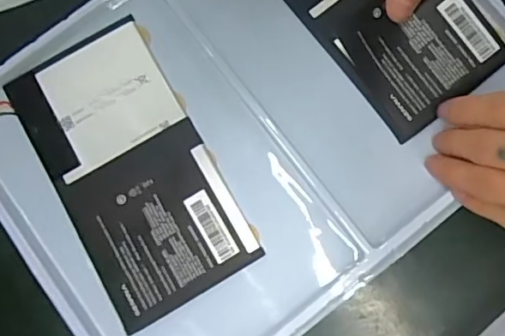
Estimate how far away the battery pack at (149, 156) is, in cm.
31.3
